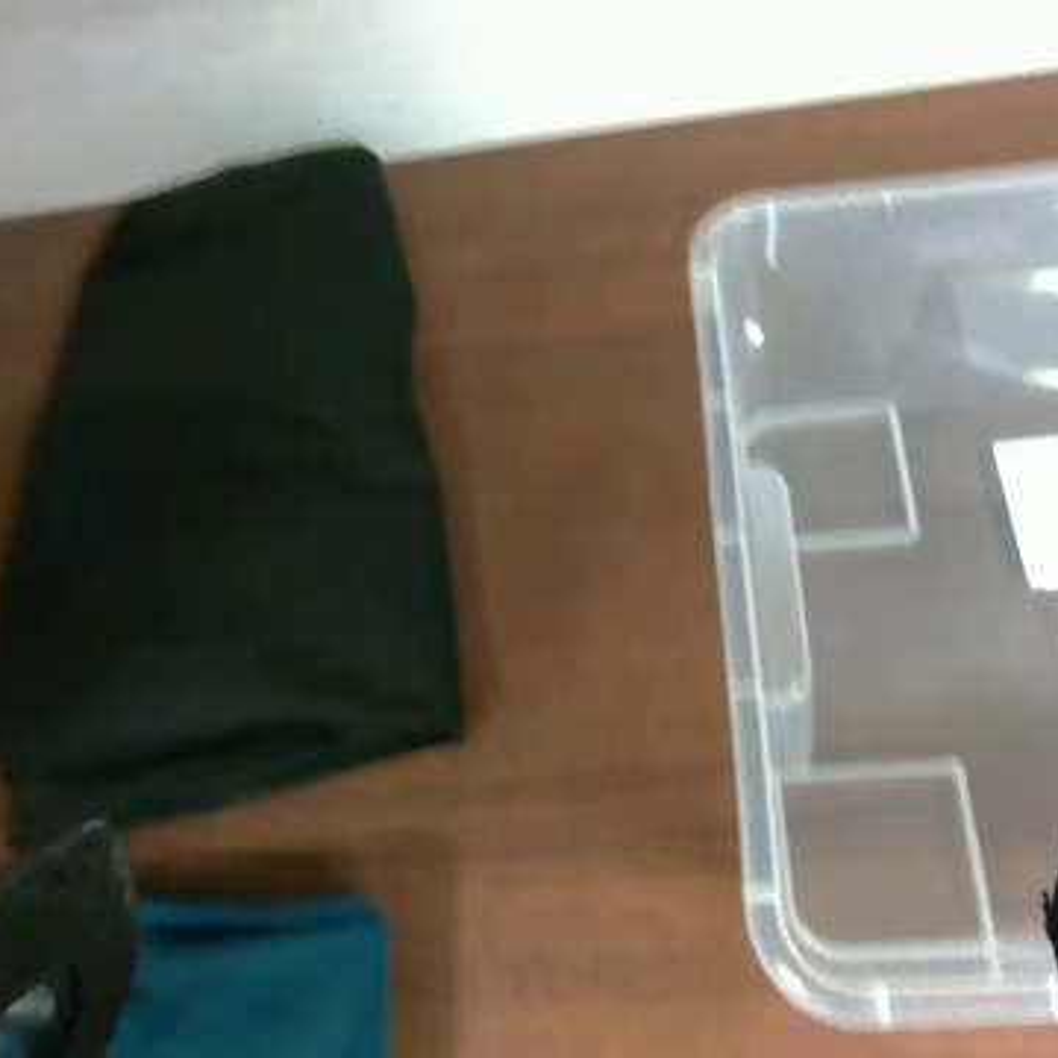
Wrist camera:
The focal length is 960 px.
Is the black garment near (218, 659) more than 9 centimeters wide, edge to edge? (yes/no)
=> Yes.
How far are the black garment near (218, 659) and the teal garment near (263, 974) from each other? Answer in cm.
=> 12.8
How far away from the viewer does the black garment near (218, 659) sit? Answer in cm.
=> 40.6
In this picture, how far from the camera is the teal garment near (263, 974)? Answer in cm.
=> 34.9
